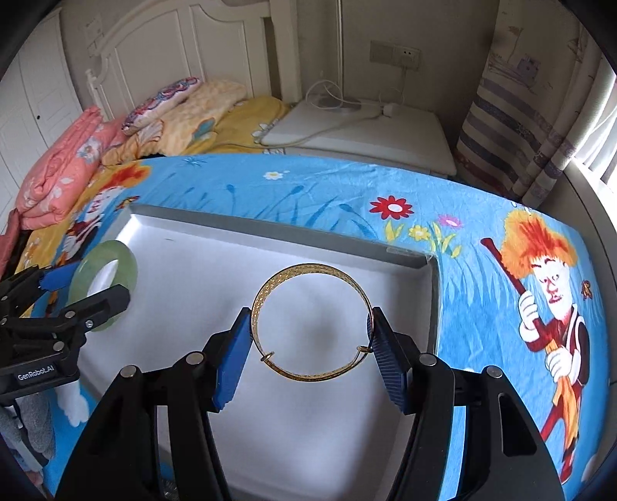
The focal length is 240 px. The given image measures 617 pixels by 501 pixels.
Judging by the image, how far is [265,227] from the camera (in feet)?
0.543

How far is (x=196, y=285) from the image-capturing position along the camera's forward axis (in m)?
0.170

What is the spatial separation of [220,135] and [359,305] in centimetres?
73.5

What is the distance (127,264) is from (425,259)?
209 millimetres

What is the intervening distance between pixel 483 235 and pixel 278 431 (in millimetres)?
236

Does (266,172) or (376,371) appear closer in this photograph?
(376,371)

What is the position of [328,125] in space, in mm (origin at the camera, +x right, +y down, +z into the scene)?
(52, -371, 607)

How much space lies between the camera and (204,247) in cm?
19.0

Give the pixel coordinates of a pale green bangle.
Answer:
(103, 283)

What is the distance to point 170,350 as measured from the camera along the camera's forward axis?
141 mm

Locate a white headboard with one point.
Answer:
(173, 49)

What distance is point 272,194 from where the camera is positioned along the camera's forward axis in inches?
8.90

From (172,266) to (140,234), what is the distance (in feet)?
0.236

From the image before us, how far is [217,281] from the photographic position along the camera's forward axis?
0.562ft

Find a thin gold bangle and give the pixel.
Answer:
(310,322)

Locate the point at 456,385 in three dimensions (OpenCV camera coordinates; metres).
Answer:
(0.051, 0.046, 0.062)

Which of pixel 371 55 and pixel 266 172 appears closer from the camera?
pixel 266 172

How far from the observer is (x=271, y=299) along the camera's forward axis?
162 mm

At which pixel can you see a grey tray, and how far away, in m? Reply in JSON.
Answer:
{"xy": [276, 229], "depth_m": 0.164}

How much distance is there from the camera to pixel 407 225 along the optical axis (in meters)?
0.194

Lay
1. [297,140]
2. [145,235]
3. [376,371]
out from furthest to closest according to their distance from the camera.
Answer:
[297,140] → [145,235] → [376,371]
